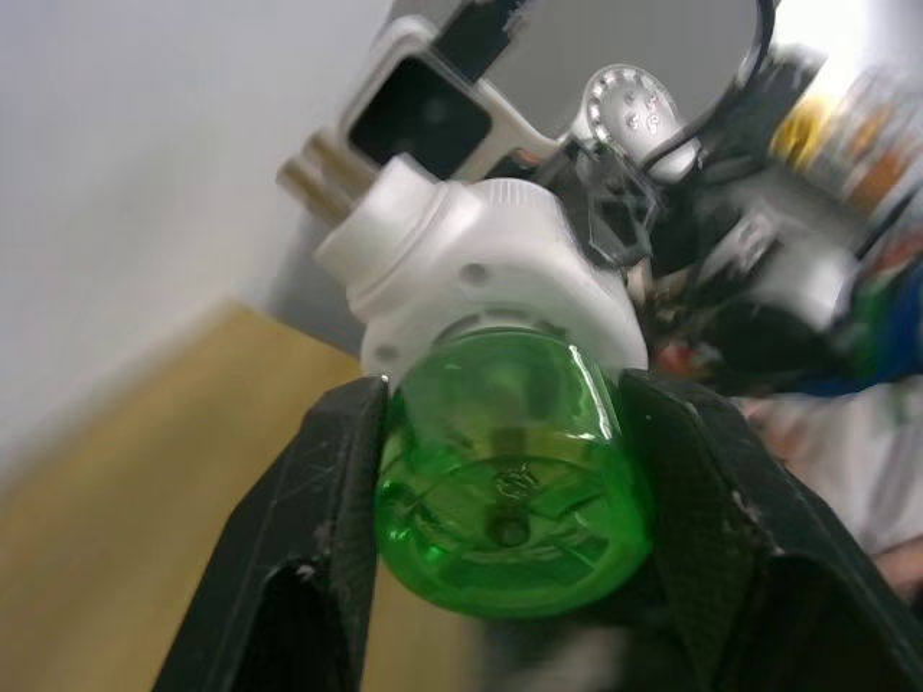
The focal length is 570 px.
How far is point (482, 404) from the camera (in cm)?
8.3
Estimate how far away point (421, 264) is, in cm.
10.9
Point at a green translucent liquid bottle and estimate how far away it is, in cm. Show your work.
Location: (514, 500)
Endpoints: (513, 330), (513, 616)
Size in the image = 616 - 330 = 286 px
Real size: about 4.5 cm
Depth = focal length * real size / size in the image = 570 * 4.5 / 286 = 9.0 cm
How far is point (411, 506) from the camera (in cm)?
8.2
